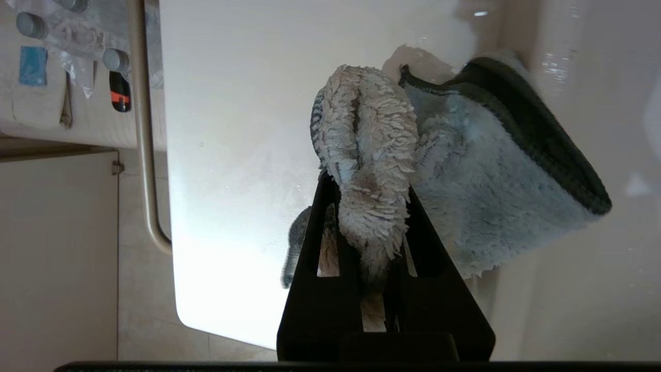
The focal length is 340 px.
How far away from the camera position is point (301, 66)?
0.224 meters

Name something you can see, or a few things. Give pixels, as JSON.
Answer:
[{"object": "light blue-grey fluffy towel", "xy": [464, 170]}]

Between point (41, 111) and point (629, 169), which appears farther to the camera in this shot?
point (41, 111)

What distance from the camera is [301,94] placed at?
22.7 cm

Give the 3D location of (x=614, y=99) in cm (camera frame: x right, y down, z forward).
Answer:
(16.0, -5.2, 18.7)

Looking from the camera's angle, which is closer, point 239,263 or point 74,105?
point 239,263

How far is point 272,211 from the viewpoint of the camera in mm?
246

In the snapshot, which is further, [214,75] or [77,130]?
[77,130]

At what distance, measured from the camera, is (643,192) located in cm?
19.3

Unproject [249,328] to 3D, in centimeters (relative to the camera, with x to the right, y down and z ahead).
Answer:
(-6.5, 10.9, 26.6)

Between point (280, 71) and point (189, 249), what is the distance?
157 mm

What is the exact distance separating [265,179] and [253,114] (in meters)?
0.046

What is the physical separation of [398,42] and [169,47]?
16.9 cm

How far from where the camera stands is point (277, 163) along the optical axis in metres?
0.239

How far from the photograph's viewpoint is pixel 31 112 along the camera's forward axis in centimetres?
87.1

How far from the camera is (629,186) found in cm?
19.4

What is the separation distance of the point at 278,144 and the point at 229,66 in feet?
0.217

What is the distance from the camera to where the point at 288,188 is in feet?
0.786
